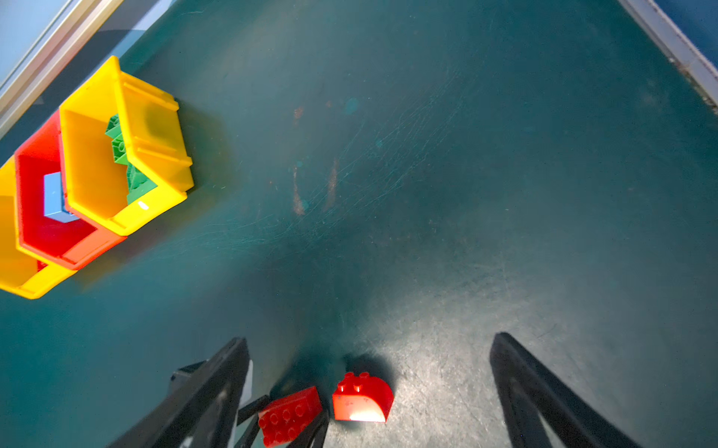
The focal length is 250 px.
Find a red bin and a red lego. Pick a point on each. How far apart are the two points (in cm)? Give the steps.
Red bin: pixel (71, 243), depth ≈ 37.6 cm
Red lego: pixel (362, 397), depth ≈ 21.6 cm
Difference across the image ≈ 44.5 cm
Depth difference = 37.6 − 21.6 = 16.0 cm
Straight-line distance = √(difference across the image² + depth difference²) = √(44.5² + 16.0²) = 47.3 cm
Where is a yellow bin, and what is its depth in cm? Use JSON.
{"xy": [110, 84], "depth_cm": 32.0}
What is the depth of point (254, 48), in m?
0.33
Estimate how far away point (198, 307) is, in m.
0.32
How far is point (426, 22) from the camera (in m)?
0.26
